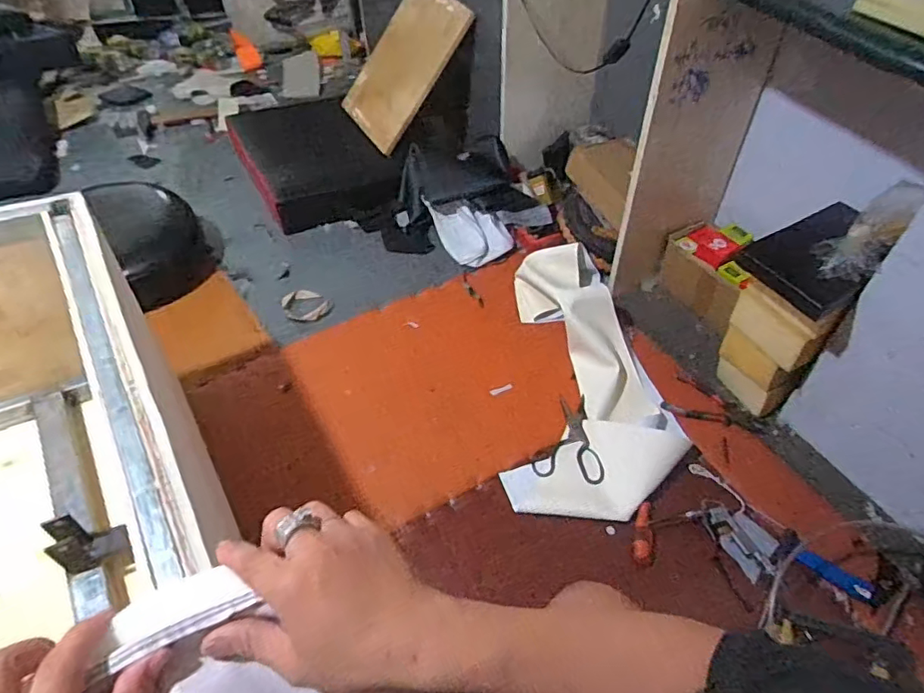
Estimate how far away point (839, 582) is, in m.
0.925
